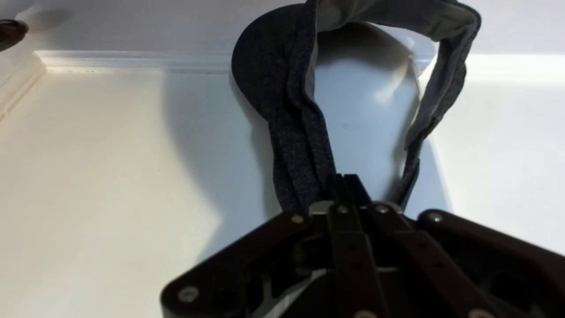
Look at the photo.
Q: Camera-to-spot at <361, 164> range? [cm]
A: 24.7 centimeters
Q: the spot at <481, 283> or the spot at <490, 300> nearer to camera
A: the spot at <490, 300>
Q: The spot at <80, 205> or the spot at <17, 38>, which one's closer?
A: the spot at <80, 205>
